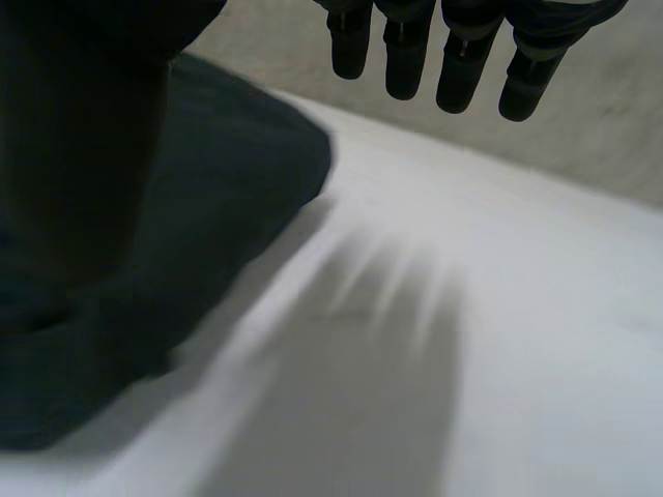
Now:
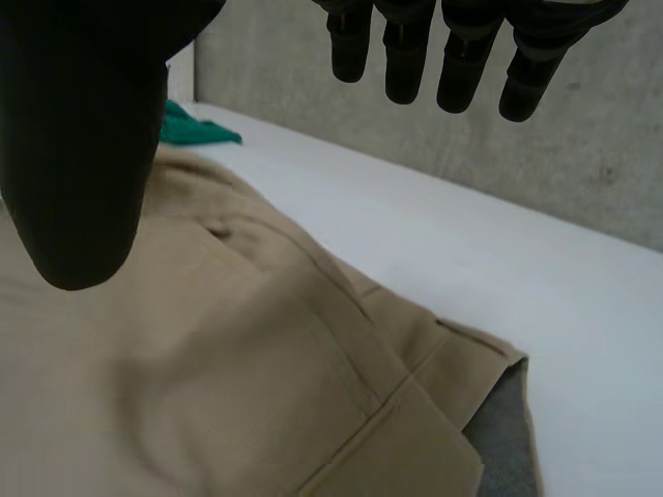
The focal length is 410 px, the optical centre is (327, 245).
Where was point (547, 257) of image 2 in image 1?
[406, 155]
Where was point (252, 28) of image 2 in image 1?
out of view
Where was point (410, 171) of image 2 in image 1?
[297, 98]
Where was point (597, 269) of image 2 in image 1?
[445, 164]
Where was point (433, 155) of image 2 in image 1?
[317, 82]
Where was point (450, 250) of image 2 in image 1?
hidden
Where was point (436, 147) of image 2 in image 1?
[319, 74]
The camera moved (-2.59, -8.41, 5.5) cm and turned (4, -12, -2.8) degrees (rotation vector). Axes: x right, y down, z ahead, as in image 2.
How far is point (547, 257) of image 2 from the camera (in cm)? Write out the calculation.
In image 1: (406, 155)
Lens distortion: small
Corrected for the turn = (406, 155) rotated by (-4, 12, 2.8) degrees = (503, 186)
Parallax in y = 186 - 257 = -71 px
Pixels from centre = 186 - 245 = -59 px
Depth = (focal length * move down - pixels from centre * move ahead) / parallax = (410 * (-8.41) - (-59) * 5.5) / (-71) = (-3448.1 - (-324.5)) / (-71) = -3123.6 / (-71) = 44.0 cm
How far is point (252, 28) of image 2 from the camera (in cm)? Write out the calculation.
In image 1: out of view, so can't triangulate
Depth by eye ≈ 75.8 cm
